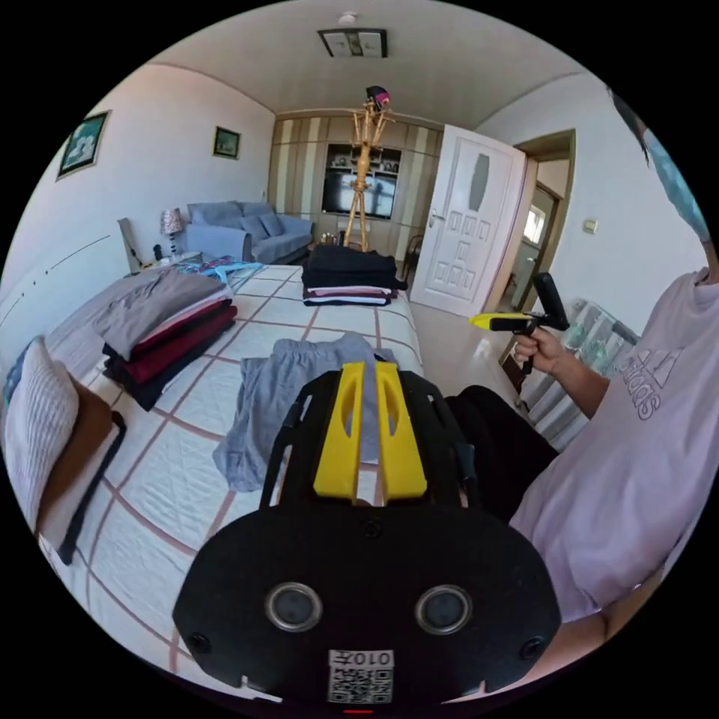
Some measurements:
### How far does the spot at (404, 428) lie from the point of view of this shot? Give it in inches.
3.3 in

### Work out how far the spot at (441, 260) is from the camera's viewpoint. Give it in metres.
2.301 m

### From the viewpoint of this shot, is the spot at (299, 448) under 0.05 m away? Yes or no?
no

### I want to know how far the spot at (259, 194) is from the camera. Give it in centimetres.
285.8 cm

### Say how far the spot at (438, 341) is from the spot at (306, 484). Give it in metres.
2.230 m

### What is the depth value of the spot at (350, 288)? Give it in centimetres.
78.4 cm

